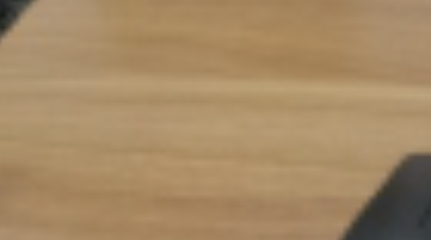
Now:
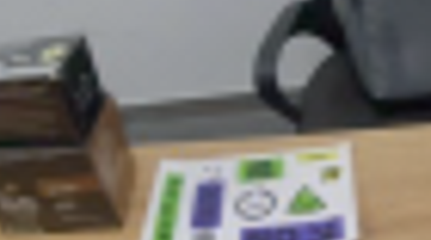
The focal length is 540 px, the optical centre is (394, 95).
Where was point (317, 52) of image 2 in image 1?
out of view
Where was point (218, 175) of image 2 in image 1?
out of view
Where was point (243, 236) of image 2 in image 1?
out of view
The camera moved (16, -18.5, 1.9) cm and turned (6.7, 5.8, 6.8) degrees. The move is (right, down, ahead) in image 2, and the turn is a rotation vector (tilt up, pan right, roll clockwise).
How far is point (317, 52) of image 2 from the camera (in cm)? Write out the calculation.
Same point in image 1: out of view, so can't triangulate
Depth ~ 173.1 cm
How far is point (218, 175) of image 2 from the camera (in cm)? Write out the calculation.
Same point in image 1: out of view, so can't triangulate
Depth ~ 50.7 cm
